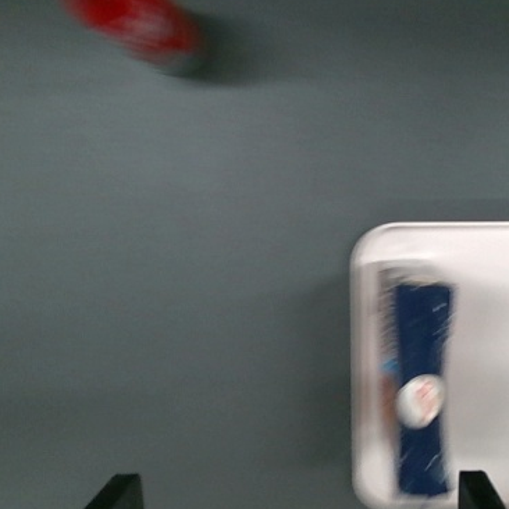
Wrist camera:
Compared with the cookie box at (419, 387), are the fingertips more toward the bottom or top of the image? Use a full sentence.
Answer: The fingertips are nearer the bottom of the image than the cookie box at (419, 387).
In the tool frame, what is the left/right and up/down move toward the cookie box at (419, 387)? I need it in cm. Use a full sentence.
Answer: The gripper should go 7.5 cm to the right and 5.0 cm down.
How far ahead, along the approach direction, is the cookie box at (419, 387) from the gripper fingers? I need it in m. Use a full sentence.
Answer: Measured along the approach axis, the fingertips are short of the cookie box at (419, 387) by 0.228 m.
